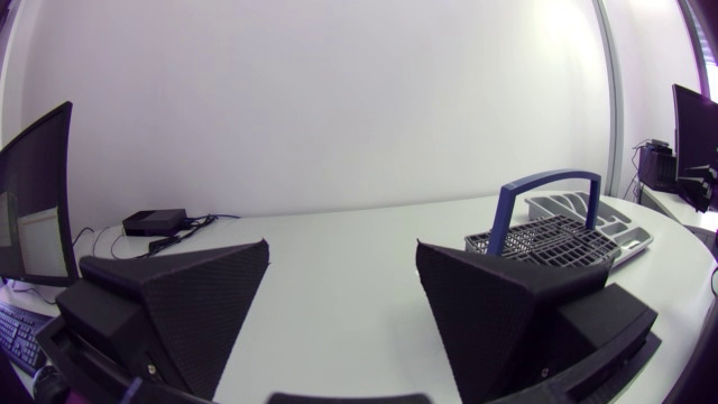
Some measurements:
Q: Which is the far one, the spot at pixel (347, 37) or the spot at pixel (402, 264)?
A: The spot at pixel (347, 37).
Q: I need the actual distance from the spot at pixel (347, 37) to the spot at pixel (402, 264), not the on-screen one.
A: 25.5 inches.
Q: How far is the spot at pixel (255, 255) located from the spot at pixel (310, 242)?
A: 20.7 inches.
